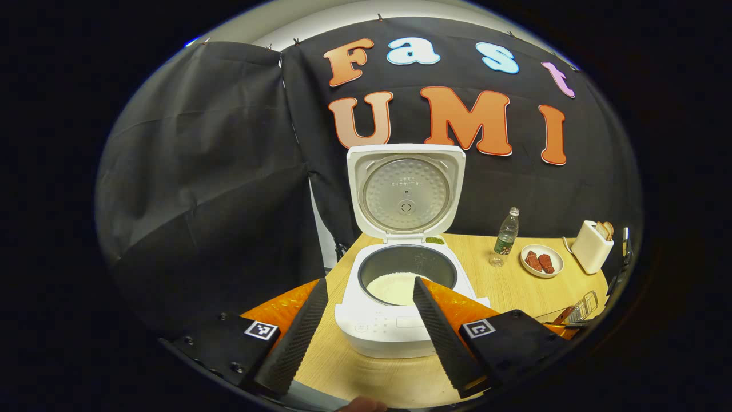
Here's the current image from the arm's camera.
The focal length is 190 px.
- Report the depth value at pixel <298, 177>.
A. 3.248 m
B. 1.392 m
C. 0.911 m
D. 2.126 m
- C
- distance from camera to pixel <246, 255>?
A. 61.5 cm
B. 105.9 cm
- A
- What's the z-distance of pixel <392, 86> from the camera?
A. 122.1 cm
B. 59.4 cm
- B
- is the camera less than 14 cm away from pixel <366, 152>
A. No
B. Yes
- A
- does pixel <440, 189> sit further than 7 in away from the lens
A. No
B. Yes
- B
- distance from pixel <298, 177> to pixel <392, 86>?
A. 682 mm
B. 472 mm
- A
